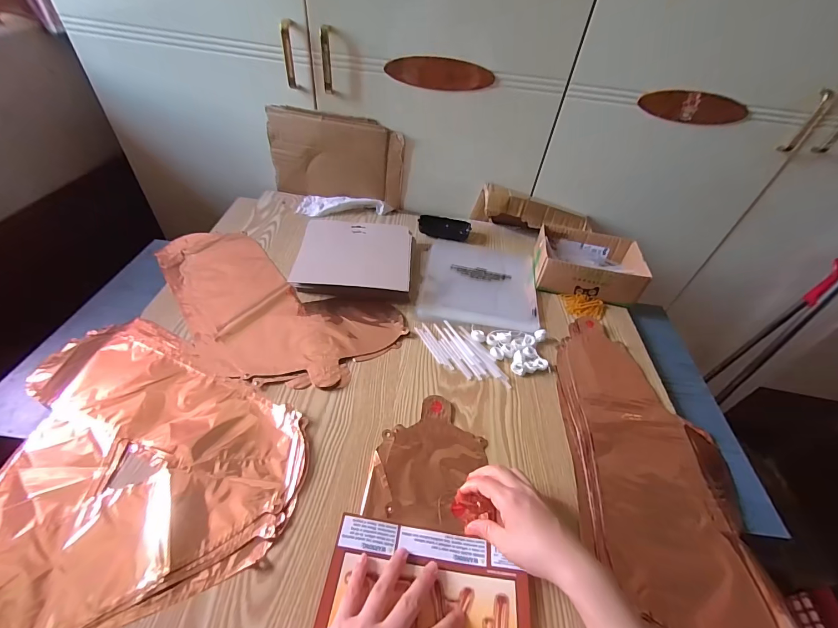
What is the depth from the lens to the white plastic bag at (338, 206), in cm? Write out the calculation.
Opposite edges: (296, 208), (391, 208)
Real size parallel to the image plane ≈ 20.4 cm
Size in pixels = 391 - 296 = 95 px
Focal length ≈ 360 px
Distance = focal length × real size / size in pixels = 360 × 20.4 / 95 = 77.3 cm
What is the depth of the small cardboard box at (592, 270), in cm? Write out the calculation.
Opposite edges: (534, 255), (651, 277)
Real size parallel to the image plane ≈ 22.5 cm
Size in pixels = √((651 - 534)² + (277 - 255)²) = 119 px
Distance = focal length × real size / size in pixels = 360 × 22.5 / 119 = 68.1 cm
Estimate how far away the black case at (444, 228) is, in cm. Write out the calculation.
Opposite edges: (418, 224), (470, 232)
Real size parallel to the image plane ≈ 11.0 cm
Size in pixels = √((470 - 418)² + (232 - 224)²) = 53 px
Distance = focal length × real size / size in pixels = 360 × 11.0 / 53 = 74.7 cm
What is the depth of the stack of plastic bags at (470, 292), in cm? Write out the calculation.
Opposite edges: (418, 288), (537, 304)
Real size parallel to the image plane ≈ 22.4 cm
Size in pixels = √((537 - 418)² + (304 - 288)²) = 120 px
Distance = focal length × real size / size in pixels = 360 × 22.4 / 120 = 67.2 cm
